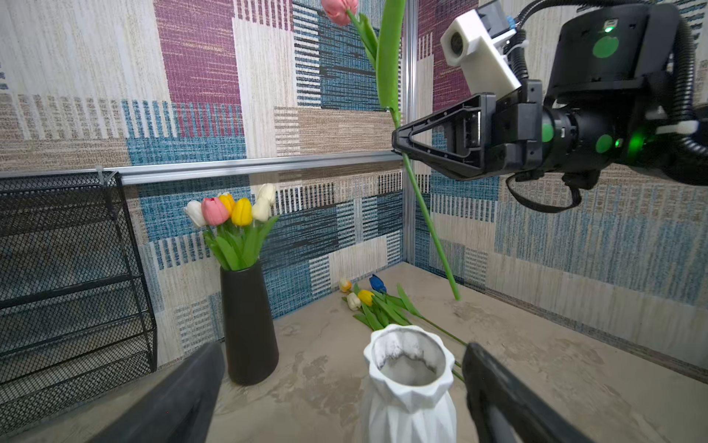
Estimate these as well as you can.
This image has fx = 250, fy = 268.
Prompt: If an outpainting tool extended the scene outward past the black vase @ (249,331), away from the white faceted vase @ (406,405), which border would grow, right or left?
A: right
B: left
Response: B

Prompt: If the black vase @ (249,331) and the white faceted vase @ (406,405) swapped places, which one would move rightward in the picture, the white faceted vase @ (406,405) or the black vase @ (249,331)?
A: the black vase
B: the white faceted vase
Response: A

